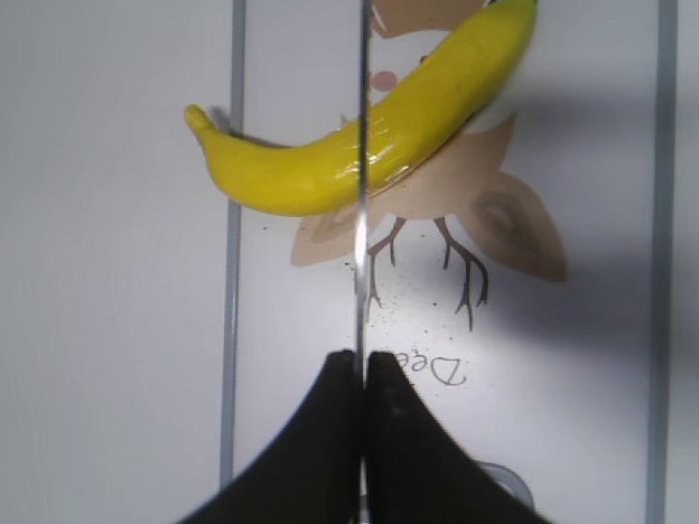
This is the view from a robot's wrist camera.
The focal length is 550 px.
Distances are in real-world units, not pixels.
Tell me how far it is between pixel column 344, row 307 and pixel column 206, row 398. A rough figure will do. Answer in a sentence.
The Euclidean distance from pixel column 344, row 307 to pixel column 206, row 398 measures 104 millimeters.
Which object lies further away from the lens, pixel column 124, row 233 or pixel column 465, row 337? Answer in a sentence.
Ranking pixel column 124, row 233 and pixel column 465, row 337 by depth, the farther comes out as pixel column 124, row 233.
What's the depth of pixel column 346, row 394 in this frame? A rough figure will do. Answer in a sentence.
The camera is separated from pixel column 346, row 394 by 98 millimeters.
